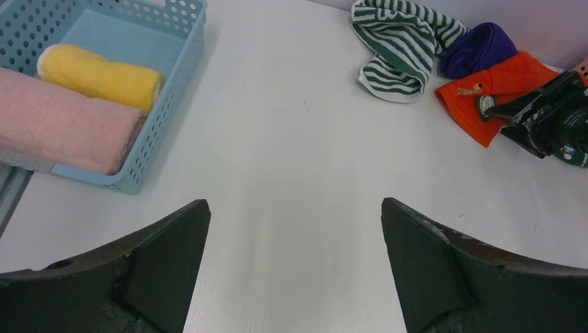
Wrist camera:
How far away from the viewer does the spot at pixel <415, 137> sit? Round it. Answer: ~20in
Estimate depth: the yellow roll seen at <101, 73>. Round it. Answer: ~14in
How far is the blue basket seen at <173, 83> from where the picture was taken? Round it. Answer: ~15in
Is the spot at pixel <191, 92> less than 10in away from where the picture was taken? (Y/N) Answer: N
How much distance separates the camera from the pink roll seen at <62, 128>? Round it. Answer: ~13in
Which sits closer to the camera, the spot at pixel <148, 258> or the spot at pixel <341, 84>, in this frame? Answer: The spot at pixel <148, 258>
